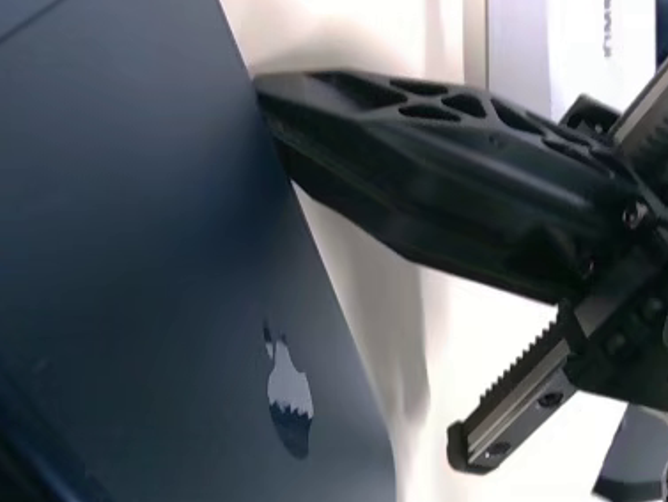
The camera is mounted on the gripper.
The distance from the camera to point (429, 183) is 114 mm.
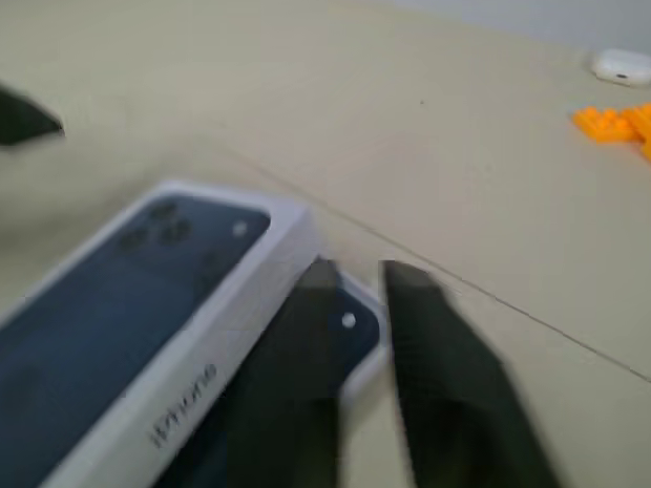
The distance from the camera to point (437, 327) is 70 mm.
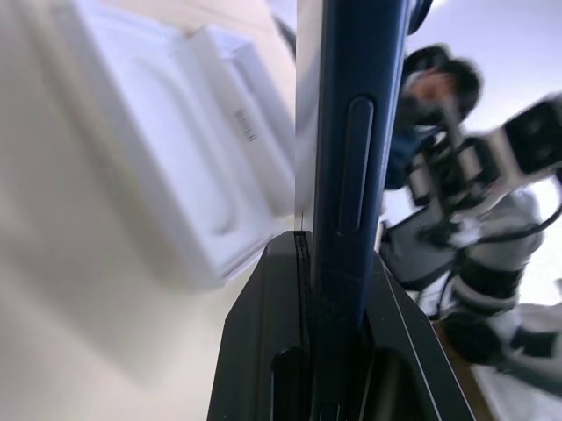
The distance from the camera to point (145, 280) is 174 mm.
